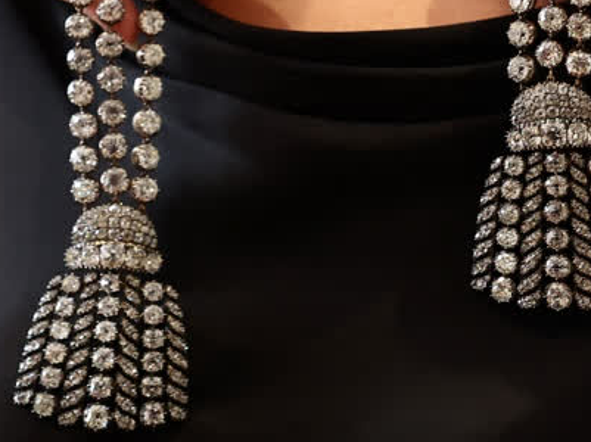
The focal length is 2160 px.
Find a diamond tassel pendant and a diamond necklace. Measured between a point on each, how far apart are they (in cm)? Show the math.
Diamond tassel pendant: pixel (556, 209), depth ≈ 61.6 cm
Diamond necklace: pixel (522, 189), depth ≈ 62.4 cm
Difference across the image ≈ 1.1 cm
Depth difference = 62.4 − 61.6 = 0.8 cm
Distance = √(difference across the image² + depth difference²) = √(1.1² + 0.8²) = 1.4 cm
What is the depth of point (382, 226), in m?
0.646
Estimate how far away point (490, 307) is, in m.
0.631
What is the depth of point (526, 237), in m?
0.622
